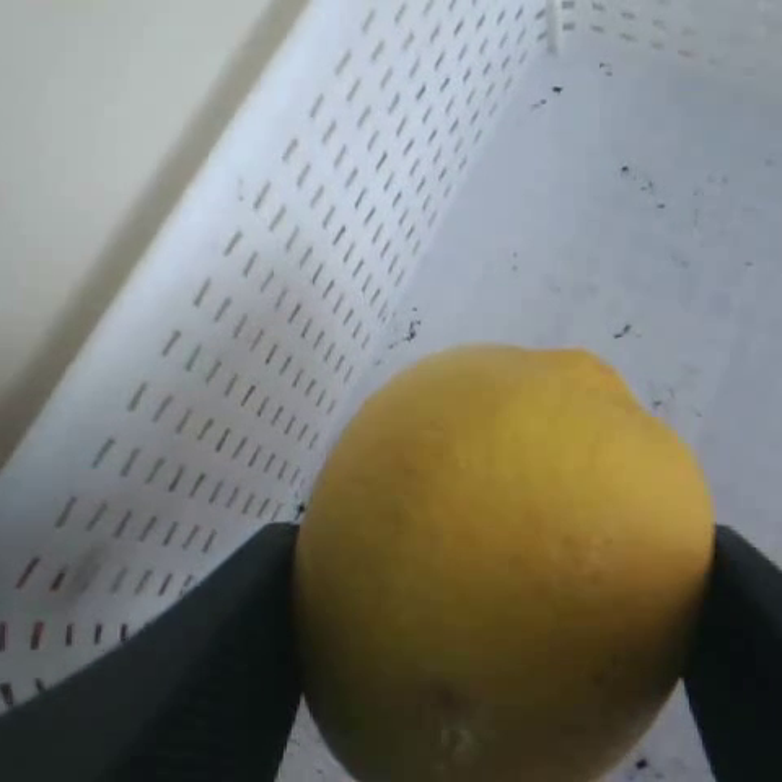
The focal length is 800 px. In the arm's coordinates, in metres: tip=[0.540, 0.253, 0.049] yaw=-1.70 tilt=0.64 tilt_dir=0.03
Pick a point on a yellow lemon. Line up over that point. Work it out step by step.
Yellow lemon: at (504, 549)
Spot straight below the gripper: (502, 583)
Offset right in the image ≈ 0.003 m
Offset up in the image ≈ 0.003 m
Image right, in the arm's axes = (cos(yaw), sin(yaw)) = (cos(-1.70), sin(-1.70)) = (-0.129, -0.992)
Image up, in the arm's axes = (-sin(yaw), cos(yaw)) = (0.992, -0.129)
Move = offset right * image right + offset up * image up = 0.003 * (-0.129, -0.992) + 0.003 * (0.992, -0.129) = (0.003, -0.003) m
New position = tip + move = (0.540, 0.253) + (0.003, -0.003) = (0.543, 0.250) m
Length of the move = sqrt(0.003^2 + (-0.003)^2) = 0.004 m
Lined up to begin with (within 0.02 m)? 0.004 < 0.02, so yes
